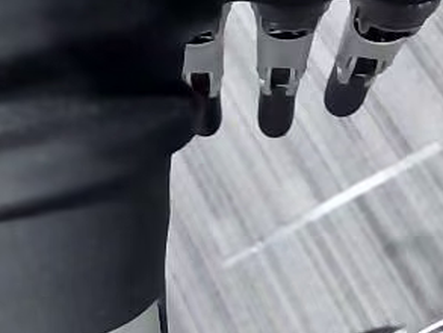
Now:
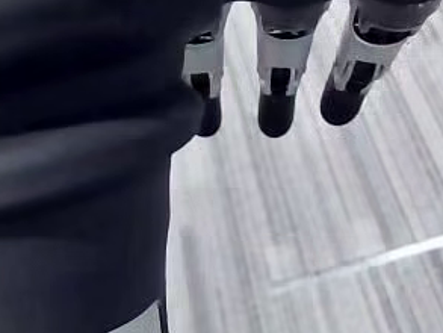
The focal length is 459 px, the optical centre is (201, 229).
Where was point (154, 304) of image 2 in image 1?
on the gripper
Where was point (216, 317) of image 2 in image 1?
[179, 298]
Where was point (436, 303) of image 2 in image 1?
[369, 245]
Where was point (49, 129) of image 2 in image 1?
on the gripper
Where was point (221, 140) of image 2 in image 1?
hidden
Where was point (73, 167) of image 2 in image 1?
on the gripper
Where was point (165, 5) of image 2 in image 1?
on the gripper
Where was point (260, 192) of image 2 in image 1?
[189, 167]
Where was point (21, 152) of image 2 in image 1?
on the gripper
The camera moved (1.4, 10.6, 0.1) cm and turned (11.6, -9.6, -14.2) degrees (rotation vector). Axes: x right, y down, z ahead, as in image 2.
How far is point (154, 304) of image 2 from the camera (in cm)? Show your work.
Match in image 1: it moves with the camera, so can't triangulate
Depth ~ 7.0 cm
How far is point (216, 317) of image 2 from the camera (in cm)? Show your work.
Match in image 1: (179, 298)
Lens distortion: small
With the camera's turn undone = (179, 298) rotated by (-11.6, 9.6, 14.2) degrees = (227, 399)
Parallax in y = 399 - 317 = 82 px
Pixels from centre = 399 - 229 = 170 px
Depth = (focal length * move down - pixels from centre * move ahead) / parallax = (459 * 10.6 - 170 * 0.1) / 82 = (4865.4 - 17) / 82 = 4848.4 / 82 = 59.1 cm
